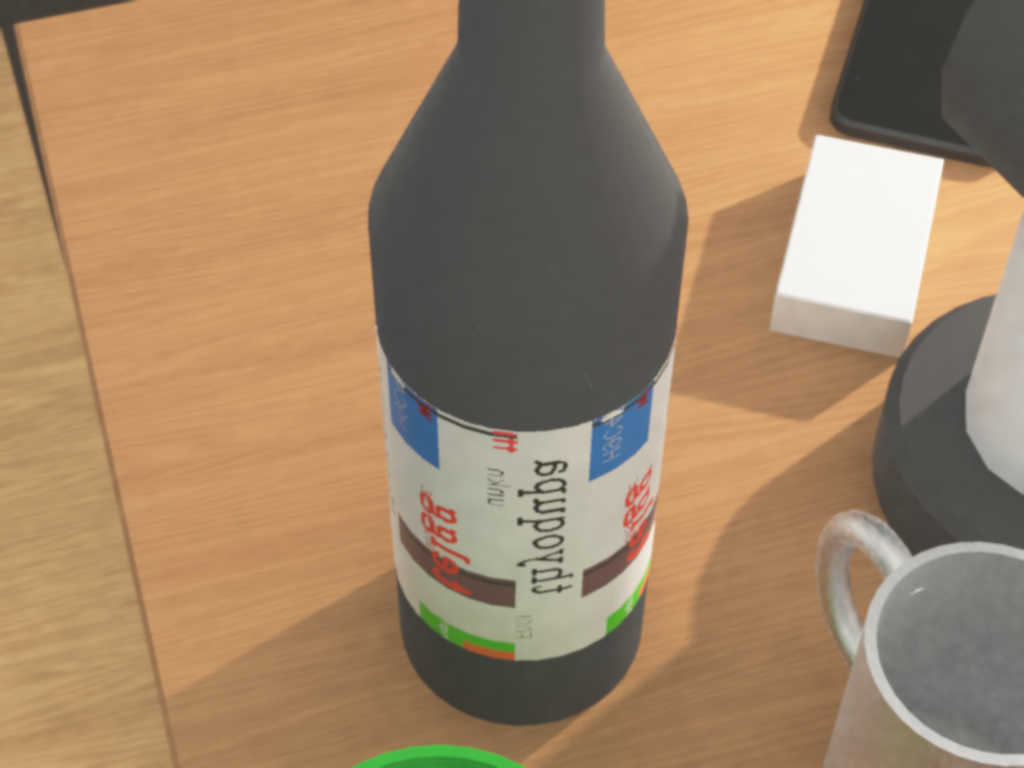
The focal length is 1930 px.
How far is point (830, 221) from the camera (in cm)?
67.9
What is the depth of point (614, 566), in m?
0.53
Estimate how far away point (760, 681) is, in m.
0.59
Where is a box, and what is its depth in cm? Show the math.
Pixel: (857, 246)
Opposite edges: (791, 232), (923, 259)
Size in the image = sqrt((923 - 791)^2 + (259 - 232)^2) = 135 px
Real size: about 4.6 cm
Distance = focal length * real size / size in the image = 1930 * 4.6 / 135 = 65.8 cm
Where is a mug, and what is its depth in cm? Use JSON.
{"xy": [925, 651], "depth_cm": 55.1}
